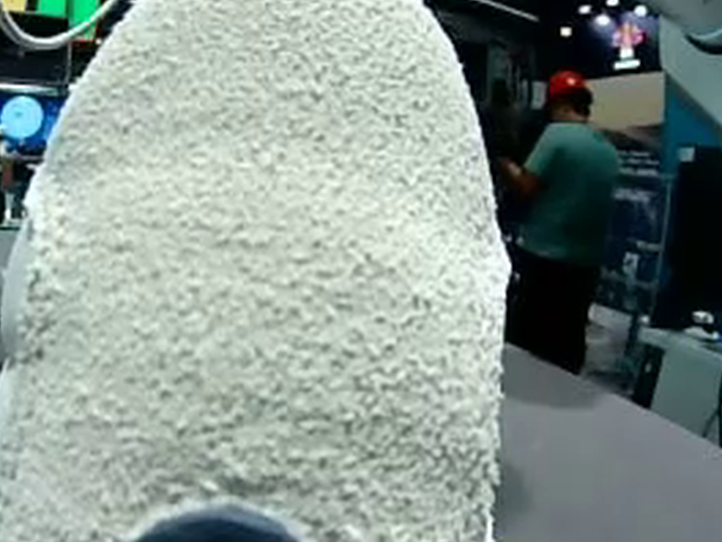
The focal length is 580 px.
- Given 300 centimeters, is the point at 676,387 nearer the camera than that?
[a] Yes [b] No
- [a]
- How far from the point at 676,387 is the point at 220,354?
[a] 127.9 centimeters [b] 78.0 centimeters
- [a]
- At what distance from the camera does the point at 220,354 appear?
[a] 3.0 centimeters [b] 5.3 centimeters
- [b]
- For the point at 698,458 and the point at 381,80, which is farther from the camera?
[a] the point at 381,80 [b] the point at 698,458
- [b]
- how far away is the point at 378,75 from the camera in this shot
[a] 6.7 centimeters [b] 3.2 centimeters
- [a]
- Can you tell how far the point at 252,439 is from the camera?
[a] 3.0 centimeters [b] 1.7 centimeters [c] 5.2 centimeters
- [c]
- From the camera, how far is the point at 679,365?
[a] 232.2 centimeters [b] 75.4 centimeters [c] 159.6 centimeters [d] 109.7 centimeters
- [d]
